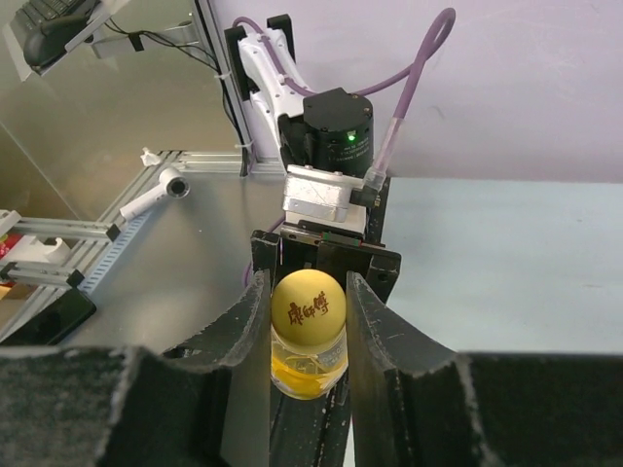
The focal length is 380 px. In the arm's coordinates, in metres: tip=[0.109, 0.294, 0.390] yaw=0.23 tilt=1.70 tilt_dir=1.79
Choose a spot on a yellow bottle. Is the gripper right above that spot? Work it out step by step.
Yellow bottle: at (308, 306)
Spot straight below the gripper: (312, 278)
Gap right in the picture ≈ -0.001 m
Gap up in the picture ≈ -0.015 m
Picture right, in the arm's axes = (cos(yaw), sin(yaw)) = (cos(0.23), sin(0.23)) = (0.974, 0.228)
Picture up, in the arm's axes = (-sin(yaw), cos(yaw)) = (-0.228, 0.974)
Move = gap right × picture right + gap up × picture up = -0.001 × (0.974, 0.228) + (-0.015) × (-0.228, 0.974) = (0.002, -0.015) m
Goal = tip + move = (0.109, 0.294) + (0.002, -0.015) = (0.111, 0.279) m
Distance to move = √(0.002² + (-0.015)²) = 0.015 m
Lined up (within 0.02 m)? 0.015 < 0.02, so yes
